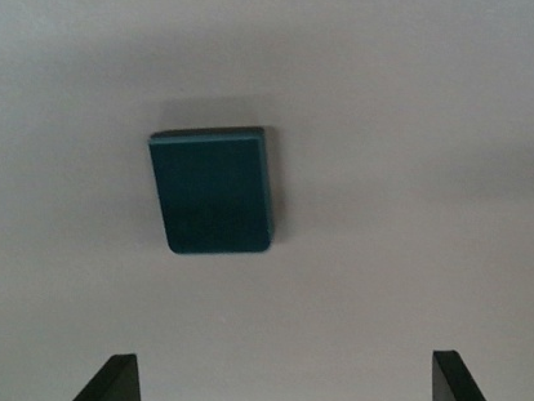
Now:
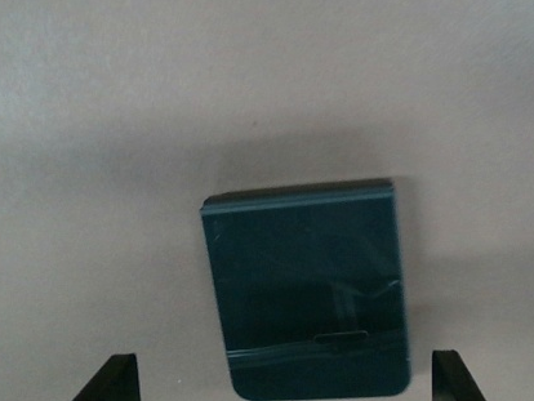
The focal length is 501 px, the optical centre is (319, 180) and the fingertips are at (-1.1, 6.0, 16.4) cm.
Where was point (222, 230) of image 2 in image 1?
[166, 157]
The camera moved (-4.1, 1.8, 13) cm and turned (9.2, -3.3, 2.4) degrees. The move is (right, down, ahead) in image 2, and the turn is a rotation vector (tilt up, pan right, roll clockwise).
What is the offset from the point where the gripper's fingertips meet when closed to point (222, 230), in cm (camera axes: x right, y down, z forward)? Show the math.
In image 1: (166, 157)
Lens distortion: small
Corrected for the turn = (166, 157) rotated by (-9.2, 3.3, -2.4) degrees = (197, 243)
Parallax in x = 197 - 222 = -25 px
Pixels from centre = 197 - 319 = -122 px
Depth = (focal length × move right - pixels from centre × move ahead) / parallax = (501 × (-4.1) - (-122) × 13) / (-25) = (-2054.1 - (-1586)) / (-25) = -468.1 / (-25) = 18.7 cm
Right of the camera = (x - centre x) × depth / focal length = (222 - 319) × 18.7 / 501 = -3.6 cm
Down from the camera = (y - centre y) × depth / focal length = (230 - 180) × 18.7 / 501 = 1.9 cm
Offset = (right, down, depth) - fingertips = (-3.6, 1.9, 18.7) - (-1.1, 6.0, 16.4) = (-2.5, -4.1, 2.3) cm
Between the fingers? no
